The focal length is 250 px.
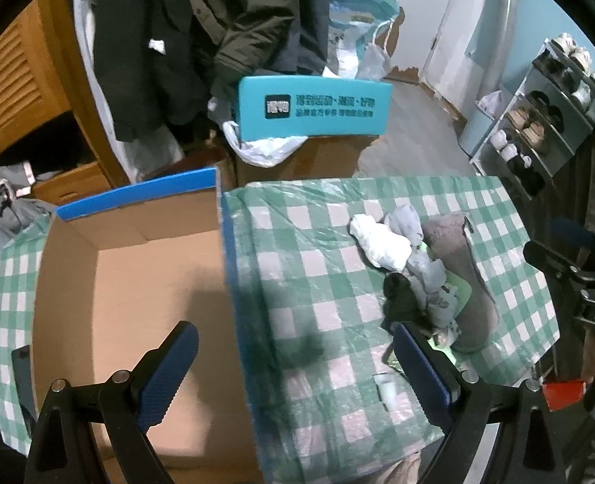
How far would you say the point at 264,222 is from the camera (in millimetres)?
328

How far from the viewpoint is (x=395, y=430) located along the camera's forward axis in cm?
22.2

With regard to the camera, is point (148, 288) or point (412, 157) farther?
point (412, 157)

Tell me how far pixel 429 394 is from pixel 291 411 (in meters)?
0.209

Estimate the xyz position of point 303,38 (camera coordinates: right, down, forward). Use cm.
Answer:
(1.4, -41.9, 39.7)

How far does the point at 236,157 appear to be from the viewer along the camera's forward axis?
635 mm

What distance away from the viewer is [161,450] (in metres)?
0.185

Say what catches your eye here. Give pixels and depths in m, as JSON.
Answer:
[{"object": "empty cardboard box", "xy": [139, 304], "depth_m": 0.269}, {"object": "table", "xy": [321, 271], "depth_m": 0.318}]

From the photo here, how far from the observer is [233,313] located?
0.550 ft

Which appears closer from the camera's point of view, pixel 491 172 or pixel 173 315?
pixel 173 315

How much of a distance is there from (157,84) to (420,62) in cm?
179.5

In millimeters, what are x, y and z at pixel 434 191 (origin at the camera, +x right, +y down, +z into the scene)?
(246, -93, 403)

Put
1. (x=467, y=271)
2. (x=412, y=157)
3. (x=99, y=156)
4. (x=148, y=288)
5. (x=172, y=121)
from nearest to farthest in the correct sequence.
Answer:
(x=148, y=288), (x=467, y=271), (x=172, y=121), (x=99, y=156), (x=412, y=157)

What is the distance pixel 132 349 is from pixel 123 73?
0.488m

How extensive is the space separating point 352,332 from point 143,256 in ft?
0.948

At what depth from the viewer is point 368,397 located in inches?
9.72

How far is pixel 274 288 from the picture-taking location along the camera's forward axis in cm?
29.0

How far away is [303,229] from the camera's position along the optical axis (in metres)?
0.340
